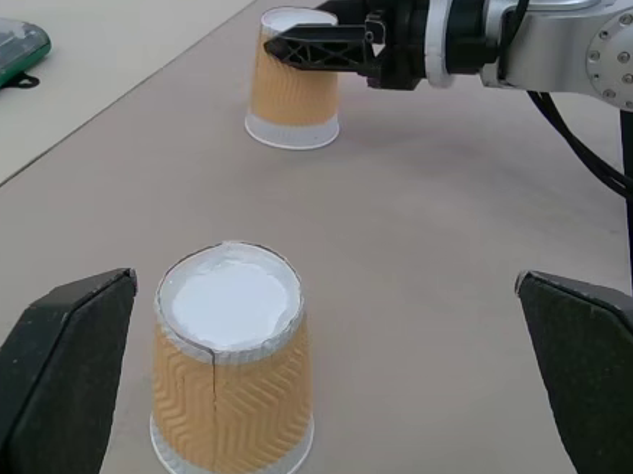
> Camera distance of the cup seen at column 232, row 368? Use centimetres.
17.9 cm
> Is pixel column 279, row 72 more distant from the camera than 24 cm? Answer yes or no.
Yes
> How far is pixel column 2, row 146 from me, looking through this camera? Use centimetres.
38.9 cm
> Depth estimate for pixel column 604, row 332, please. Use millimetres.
80 mm
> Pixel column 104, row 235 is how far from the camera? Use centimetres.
32.9 cm
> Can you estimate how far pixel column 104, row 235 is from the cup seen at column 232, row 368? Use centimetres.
18.4 cm
